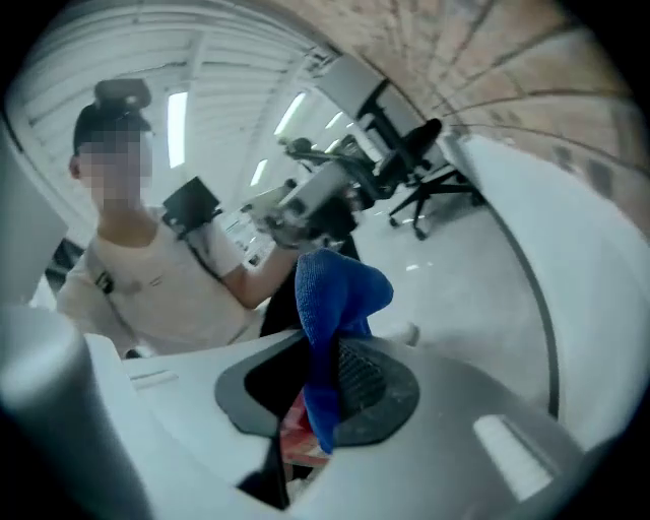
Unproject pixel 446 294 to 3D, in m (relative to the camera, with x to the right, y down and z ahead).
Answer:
(0.442, 0.140, 0.450)

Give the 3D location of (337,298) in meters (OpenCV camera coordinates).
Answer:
(0.010, 0.029, 0.100)

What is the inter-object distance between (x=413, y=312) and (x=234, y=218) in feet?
13.042

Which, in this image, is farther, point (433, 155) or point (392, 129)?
point (433, 155)

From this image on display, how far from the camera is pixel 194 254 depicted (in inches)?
12.56

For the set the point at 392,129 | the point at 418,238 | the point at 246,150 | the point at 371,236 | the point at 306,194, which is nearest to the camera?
the point at 306,194

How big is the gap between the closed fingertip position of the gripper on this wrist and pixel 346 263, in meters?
0.053

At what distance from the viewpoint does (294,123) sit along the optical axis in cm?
330.6

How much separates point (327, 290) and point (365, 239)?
128.9 centimetres

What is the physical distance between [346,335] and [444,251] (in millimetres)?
721

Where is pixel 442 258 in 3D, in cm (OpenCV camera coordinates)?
(51.9, 1.6, 56.5)

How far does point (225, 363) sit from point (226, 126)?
3.724m

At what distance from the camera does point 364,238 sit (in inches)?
53.66

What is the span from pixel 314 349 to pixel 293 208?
0.138 m

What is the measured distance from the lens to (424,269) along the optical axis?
608 mm

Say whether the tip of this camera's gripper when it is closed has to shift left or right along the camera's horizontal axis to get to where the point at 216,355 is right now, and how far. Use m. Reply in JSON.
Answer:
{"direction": "left", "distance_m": 0.044}

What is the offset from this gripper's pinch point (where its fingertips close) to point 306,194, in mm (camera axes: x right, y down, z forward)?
(-9, -113, 41)

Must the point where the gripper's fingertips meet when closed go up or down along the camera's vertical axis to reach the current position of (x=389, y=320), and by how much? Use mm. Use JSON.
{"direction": "down", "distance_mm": 212}

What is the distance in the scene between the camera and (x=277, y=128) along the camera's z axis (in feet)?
9.435

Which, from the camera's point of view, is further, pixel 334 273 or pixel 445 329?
pixel 445 329

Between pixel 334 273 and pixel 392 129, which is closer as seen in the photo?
pixel 334 273

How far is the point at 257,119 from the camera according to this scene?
244.7 cm

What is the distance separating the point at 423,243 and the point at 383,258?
256mm

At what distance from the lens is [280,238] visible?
0.205m

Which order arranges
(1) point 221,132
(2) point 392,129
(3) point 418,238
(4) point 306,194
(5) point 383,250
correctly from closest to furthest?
(4) point 306,194 → (2) point 392,129 → (3) point 418,238 → (5) point 383,250 → (1) point 221,132

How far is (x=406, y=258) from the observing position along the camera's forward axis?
2.446 feet

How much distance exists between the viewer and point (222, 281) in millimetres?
358
